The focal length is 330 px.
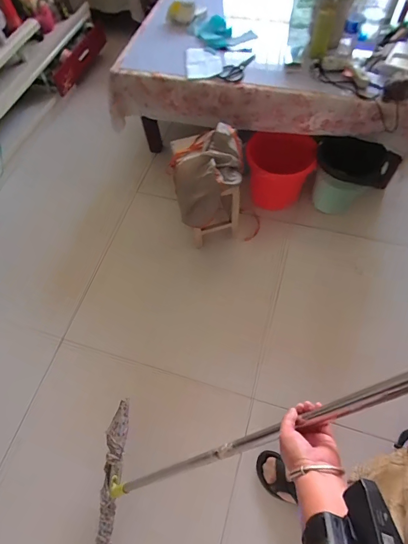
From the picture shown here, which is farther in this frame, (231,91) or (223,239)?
(223,239)

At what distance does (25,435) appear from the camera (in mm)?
1161

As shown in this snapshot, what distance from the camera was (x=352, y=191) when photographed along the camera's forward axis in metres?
1.417

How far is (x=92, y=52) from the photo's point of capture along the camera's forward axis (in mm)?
2320

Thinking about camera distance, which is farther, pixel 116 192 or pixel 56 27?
pixel 56 27

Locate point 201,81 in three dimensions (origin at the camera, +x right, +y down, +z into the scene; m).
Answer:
(-0.009, -0.807, 1.384)

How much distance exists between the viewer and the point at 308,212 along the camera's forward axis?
1462 mm

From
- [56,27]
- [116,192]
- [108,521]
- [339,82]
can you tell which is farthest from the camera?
[56,27]

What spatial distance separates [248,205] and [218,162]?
34.8 cm

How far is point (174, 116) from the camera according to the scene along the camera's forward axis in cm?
152.5

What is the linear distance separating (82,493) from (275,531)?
669 millimetres

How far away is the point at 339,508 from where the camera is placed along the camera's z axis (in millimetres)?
346

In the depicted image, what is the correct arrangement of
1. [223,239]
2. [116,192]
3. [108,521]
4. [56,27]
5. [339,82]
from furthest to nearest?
[56,27] > [116,192] > [223,239] > [339,82] > [108,521]

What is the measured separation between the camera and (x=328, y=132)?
52.09 inches

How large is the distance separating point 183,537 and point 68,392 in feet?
2.084

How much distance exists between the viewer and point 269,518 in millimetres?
1022

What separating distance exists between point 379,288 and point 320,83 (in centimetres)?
96.3

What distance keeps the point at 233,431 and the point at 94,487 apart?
22.40 inches

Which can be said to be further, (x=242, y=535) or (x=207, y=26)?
(x=207, y=26)

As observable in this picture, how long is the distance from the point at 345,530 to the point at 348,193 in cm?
135.6

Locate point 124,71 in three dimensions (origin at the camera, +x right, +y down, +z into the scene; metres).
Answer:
(-0.360, -0.904, 1.477)

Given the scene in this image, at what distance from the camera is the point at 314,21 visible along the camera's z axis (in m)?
1.422

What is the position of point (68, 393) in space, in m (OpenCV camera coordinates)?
(-0.523, 0.472, 1.268)
